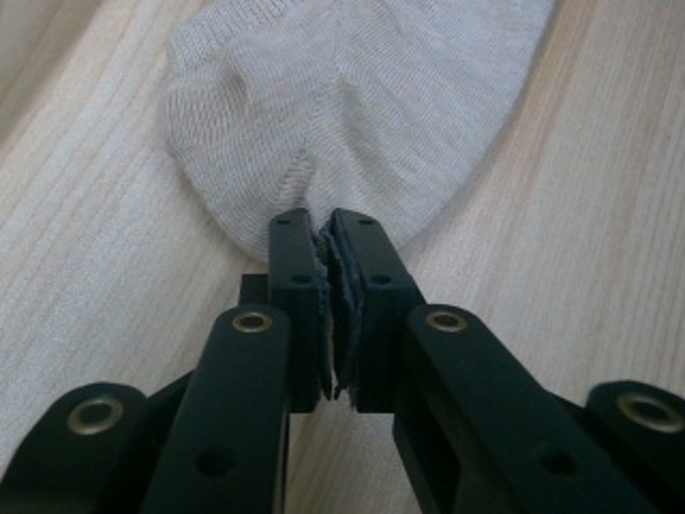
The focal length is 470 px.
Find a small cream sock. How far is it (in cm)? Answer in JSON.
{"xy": [341, 99], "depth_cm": 10.9}
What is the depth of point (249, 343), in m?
0.07
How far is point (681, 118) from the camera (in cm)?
13.2
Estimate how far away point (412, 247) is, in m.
0.11
